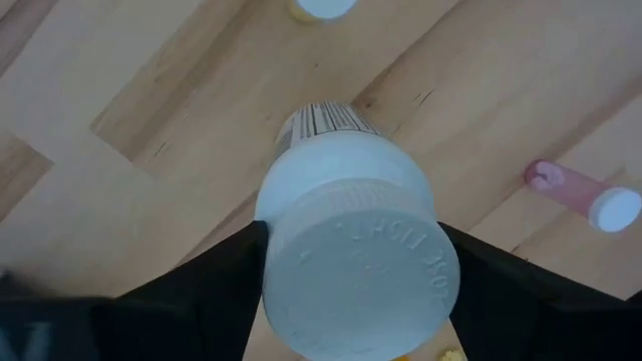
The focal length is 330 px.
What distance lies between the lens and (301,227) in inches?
2.98

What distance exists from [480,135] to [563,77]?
0.211 feet

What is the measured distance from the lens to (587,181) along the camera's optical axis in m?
0.199

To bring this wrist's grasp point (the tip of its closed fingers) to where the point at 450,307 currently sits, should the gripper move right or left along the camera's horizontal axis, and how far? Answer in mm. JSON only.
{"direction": "right", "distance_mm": 24}

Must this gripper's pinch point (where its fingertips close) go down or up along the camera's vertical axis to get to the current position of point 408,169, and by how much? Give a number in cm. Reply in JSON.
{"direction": "up", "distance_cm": 2.3}

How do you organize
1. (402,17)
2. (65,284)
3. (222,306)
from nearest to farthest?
(222,306) < (402,17) < (65,284)

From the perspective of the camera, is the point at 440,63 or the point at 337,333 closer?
the point at 337,333

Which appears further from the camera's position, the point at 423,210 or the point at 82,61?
the point at 82,61

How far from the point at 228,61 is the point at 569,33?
0.687 ft

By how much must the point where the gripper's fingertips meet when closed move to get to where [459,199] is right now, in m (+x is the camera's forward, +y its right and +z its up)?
(0.127, 0.090, 0.008)

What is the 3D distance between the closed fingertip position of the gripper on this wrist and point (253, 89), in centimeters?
11.6

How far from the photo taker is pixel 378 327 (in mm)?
85

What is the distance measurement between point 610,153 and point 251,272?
287 millimetres

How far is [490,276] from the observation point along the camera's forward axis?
0.243ft

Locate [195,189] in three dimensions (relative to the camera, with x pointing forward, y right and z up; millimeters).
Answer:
(202, -80, -3)

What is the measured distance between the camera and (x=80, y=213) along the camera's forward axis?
197mm

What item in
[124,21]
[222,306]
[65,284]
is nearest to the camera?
[222,306]

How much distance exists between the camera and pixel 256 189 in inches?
8.21

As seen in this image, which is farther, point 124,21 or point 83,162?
point 83,162

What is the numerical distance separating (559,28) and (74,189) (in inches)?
12.21

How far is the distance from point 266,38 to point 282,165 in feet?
0.335

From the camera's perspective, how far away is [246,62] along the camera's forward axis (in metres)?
0.179

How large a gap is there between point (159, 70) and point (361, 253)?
157 mm

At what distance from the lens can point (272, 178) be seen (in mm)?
107

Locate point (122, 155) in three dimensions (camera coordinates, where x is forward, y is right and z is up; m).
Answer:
(0.188, -0.116, 0.016)

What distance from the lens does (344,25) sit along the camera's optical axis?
7.07 inches

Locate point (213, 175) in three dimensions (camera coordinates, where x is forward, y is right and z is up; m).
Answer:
(0.201, -0.068, 0.005)
